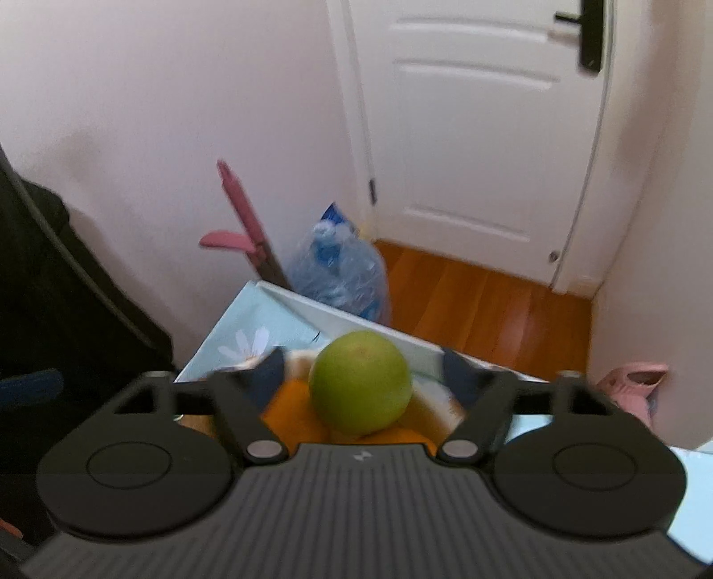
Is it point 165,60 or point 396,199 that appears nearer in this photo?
point 165,60

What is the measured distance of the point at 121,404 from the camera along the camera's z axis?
66 mm

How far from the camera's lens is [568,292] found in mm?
1150

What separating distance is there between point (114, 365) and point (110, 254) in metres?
0.244

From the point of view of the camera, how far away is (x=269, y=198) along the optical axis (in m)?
0.908

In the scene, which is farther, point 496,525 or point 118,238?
point 118,238

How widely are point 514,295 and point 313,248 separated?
0.802 metres

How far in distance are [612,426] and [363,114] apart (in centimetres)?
117.8

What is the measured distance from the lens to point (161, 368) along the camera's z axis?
44.6 centimetres

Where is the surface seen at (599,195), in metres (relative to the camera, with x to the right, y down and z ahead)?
(0.754, -0.247, 0.827)

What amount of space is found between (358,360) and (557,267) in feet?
4.036

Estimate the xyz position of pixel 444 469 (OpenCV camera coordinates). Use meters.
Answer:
(0.015, 0.035, 0.051)

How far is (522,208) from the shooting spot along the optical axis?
3.362 feet

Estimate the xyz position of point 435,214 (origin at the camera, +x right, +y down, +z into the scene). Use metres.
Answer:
(0.290, -0.226, 1.244)

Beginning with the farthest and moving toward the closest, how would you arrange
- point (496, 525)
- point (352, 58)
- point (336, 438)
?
point (352, 58) → point (336, 438) → point (496, 525)

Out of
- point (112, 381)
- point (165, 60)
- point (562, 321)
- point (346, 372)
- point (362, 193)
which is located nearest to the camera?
point (346, 372)

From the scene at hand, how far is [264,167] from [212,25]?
41.9 cm

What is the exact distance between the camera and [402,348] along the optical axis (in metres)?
0.202

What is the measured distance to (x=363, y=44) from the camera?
2.872 ft

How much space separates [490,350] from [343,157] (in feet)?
2.822

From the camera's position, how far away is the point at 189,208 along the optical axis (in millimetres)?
673

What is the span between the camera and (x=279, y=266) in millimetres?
454

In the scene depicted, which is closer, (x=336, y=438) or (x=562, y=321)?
(x=336, y=438)
